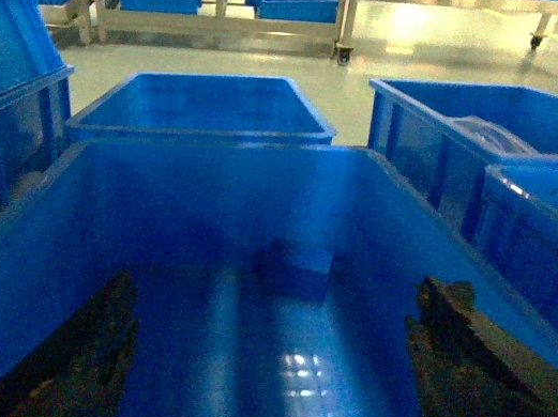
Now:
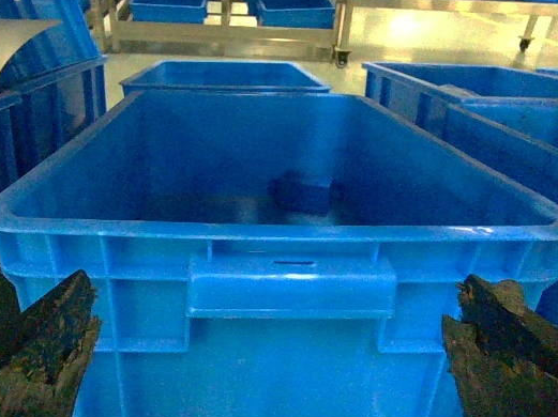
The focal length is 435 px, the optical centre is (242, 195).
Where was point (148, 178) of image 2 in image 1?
[100, 245]
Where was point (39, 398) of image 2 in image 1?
on the gripper
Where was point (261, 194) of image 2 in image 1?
[243, 265]
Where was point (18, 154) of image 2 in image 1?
out of view
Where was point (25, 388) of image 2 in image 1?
on the gripper
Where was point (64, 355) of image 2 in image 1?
on the gripper
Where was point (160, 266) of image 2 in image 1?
out of view
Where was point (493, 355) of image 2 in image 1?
on the gripper
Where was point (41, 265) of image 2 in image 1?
out of view
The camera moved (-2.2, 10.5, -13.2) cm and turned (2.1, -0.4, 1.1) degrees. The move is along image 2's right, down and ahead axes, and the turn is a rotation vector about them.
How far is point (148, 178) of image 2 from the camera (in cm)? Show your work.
In image 1: (100, 245)
Lens distortion: small
Without the rotation = (100, 245) rotated by (-2.1, 0.4, -1.1) degrees = (104, 264)
Parallax in y = 264 - 178 = 86 px
Pixels from centre = 264 - 195 = 69 px
Depth = (focal length * move down - pixels from centre * move ahead) / parallax = (435 * 10.5 - 69 * (-13.2)) / 86 = (4567.5 - (-910.8)) / 86 = 5478.3 / 86 = 63.7 cm
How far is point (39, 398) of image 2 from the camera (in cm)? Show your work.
In image 1: it moves with the camera, so can't triangulate
Depth by eye ≈ 7.6 cm
